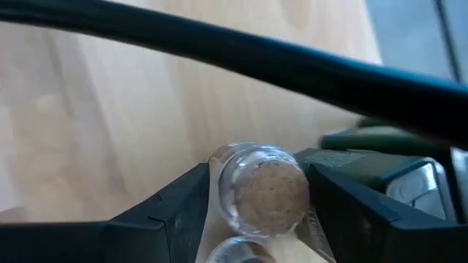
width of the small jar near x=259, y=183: 4 cm.
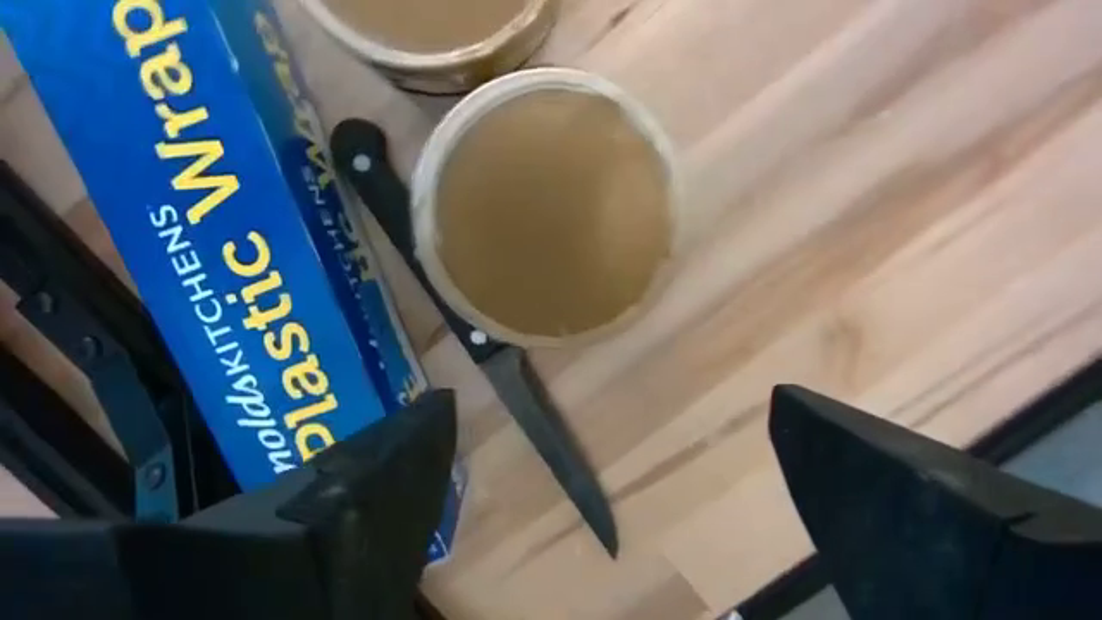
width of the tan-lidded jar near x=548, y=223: 6 cm.
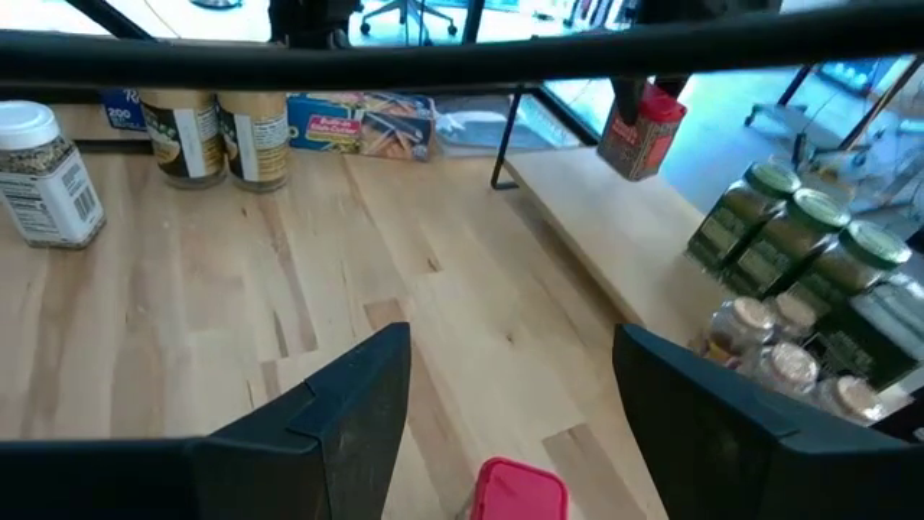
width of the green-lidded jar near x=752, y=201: 4 cm.
